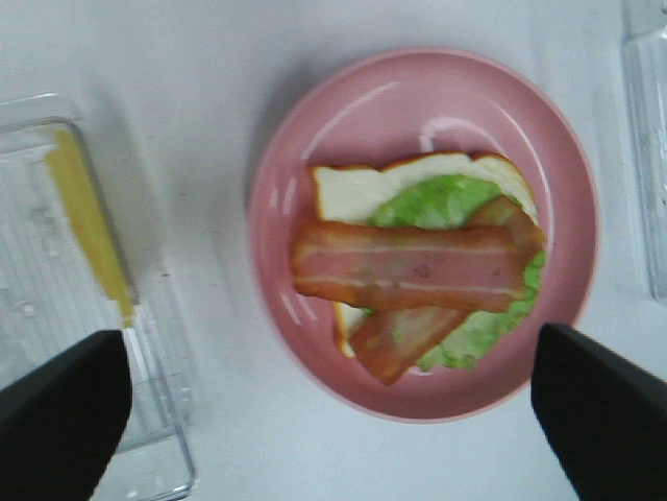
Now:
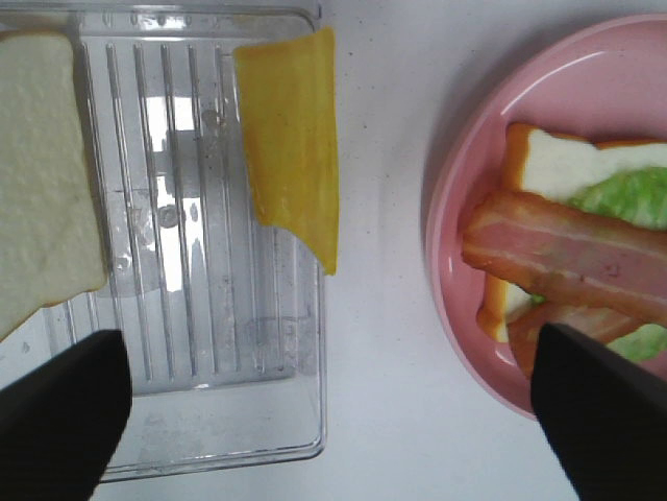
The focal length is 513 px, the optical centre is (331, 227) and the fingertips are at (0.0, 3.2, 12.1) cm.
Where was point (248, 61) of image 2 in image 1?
[57, 162]
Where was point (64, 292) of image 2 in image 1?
out of view
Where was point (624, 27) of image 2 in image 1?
[376, 65]
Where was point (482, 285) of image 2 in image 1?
[328, 309]
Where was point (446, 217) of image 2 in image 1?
[272, 256]
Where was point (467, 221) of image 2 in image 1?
[291, 257]
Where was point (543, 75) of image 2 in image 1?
[327, 118]
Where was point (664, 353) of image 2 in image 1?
[506, 335]
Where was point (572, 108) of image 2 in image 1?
[359, 141]
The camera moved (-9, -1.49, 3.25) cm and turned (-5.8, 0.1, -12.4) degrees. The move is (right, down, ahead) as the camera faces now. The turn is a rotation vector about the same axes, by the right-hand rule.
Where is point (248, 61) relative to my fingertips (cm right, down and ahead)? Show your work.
Match in image 1: (57, 162)
Lens distortion: small
With the camera's turn undone = (57, 162) rotated by (5.8, -0.1, 12.4) degrees = (76, 49)
Shift in x = 76 - 248 = -172 px
Pixels from centre = 76 - 331 = -255 px
Depth = (focal length * move right - pixels from centre * move ahead) / shift = (513 * (-9) - (-255) * 3.25) / (-172) = (-4617 - (-828.75)) / (-172) = -3788.25 / (-172) = 22.0 cm
Right of the camera = (x - centre x) * depth / focal length = (248 - 331) * 22.0 / 513 = -3.6 cm
Down from the camera = (y - centre y) * depth / focal length = (61 - 227) * 22.0 / 513 = -7.1 cm
From the fingertips = (right, down, depth) - fingertips = (-3.6, -7.1, 22.0) - (0.0, 3.2, 12.1) = (-3.6, -10.3, 9.9) cm
If I closed now, would that point be between the fingertips? no
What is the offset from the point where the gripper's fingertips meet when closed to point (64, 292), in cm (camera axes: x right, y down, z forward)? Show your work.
Match in image 1: out of view, so can't triangulate
Estimated depth ~ 20.4 cm
Right of the camera = (x - centre x) * depth / focal length = (64 - 331) * 20.4 / 513 = -10.6 cm
Down from the camera = (y - centre y) * depth / focal length = (292 - 227) * 20.4 / 513 = 2.6 cm
From the fingertips = (right, down, depth) - fingertips = (-10.6, 2.6, 20.4) - (0.0, 3.2, 12.1) = (-10.6, -0.6, 8.3) cm
If I closed now, would that point be between the fingertips? no
